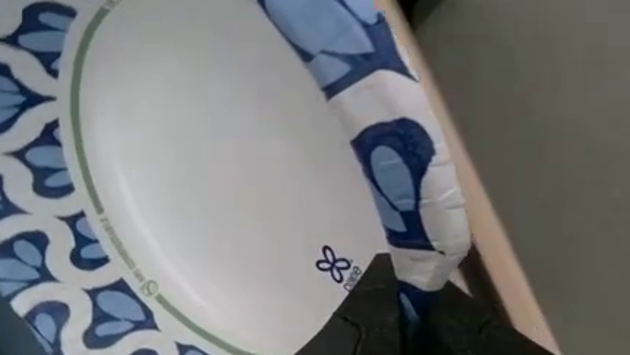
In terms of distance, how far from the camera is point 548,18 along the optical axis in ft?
3.885

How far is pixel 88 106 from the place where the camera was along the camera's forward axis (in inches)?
6.99

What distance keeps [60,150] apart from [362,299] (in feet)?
0.481

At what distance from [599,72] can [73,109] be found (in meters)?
1.302

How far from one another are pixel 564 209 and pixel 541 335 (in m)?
0.940

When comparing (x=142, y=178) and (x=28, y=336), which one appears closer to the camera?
(x=142, y=178)

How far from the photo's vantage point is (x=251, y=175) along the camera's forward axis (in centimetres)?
16.4

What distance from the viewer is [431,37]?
1.190 metres

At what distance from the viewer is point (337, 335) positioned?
0.068 metres

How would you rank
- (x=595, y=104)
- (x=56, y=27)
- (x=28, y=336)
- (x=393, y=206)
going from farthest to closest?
1. (x=595, y=104)
2. (x=28, y=336)
3. (x=56, y=27)
4. (x=393, y=206)

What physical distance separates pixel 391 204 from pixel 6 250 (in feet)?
0.519

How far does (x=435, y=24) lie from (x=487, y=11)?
0.138 m

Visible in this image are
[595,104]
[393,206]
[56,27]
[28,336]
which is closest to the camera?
[393,206]

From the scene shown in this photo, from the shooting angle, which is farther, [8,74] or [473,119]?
[473,119]

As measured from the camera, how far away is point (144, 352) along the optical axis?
175mm

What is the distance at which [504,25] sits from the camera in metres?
1.185

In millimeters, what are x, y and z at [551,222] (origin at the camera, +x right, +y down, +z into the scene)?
(584, 110, 1121)

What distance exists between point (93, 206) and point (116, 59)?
5.7cm

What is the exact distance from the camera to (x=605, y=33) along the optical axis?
1.176m

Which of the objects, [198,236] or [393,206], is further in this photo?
[198,236]

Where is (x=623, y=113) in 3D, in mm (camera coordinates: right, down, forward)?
(785, -163, 1147)

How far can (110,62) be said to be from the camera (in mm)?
168

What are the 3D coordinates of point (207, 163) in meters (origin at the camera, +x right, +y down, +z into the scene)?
(-0.038, -0.005, 0.172)
